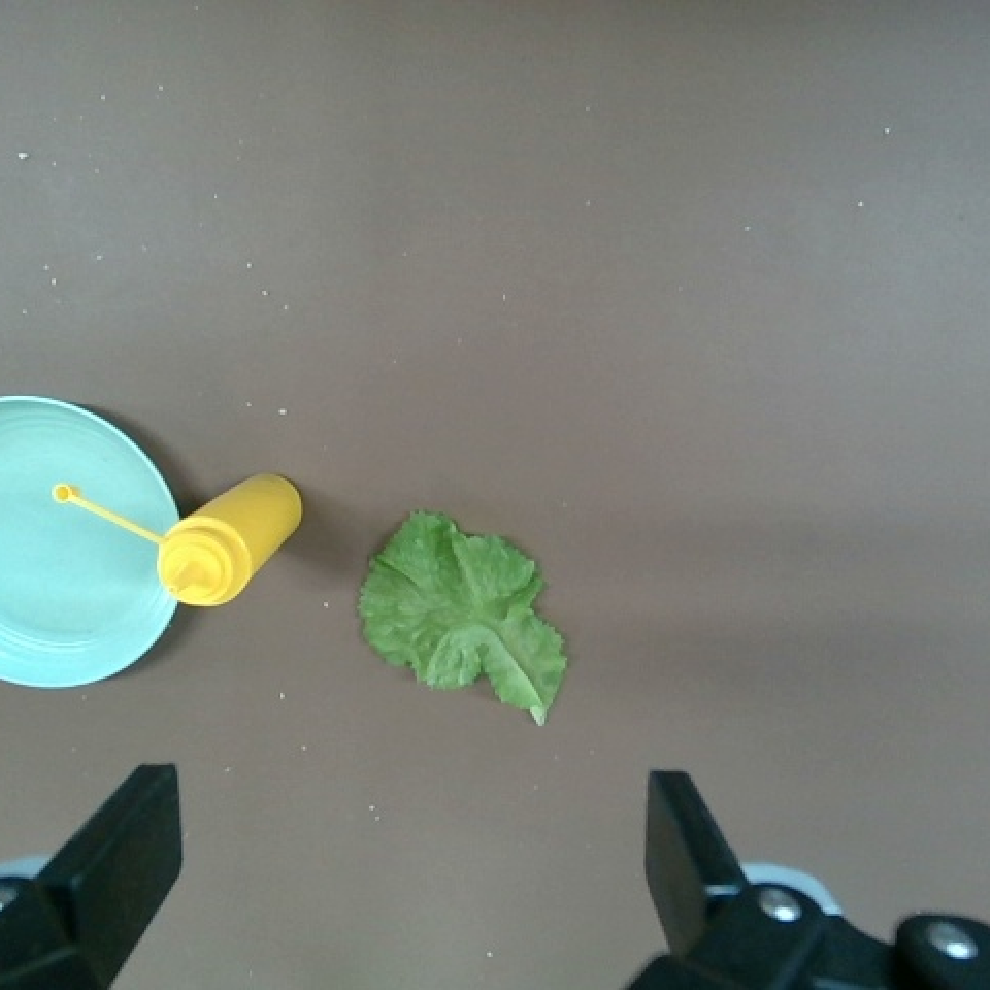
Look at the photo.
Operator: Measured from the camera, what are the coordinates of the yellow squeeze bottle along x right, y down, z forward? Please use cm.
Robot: [-13.0, 2.8, 39.3]
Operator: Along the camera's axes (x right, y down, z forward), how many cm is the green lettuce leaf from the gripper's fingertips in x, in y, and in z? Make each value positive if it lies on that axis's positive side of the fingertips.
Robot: [-0.6, 0.7, 38.1]
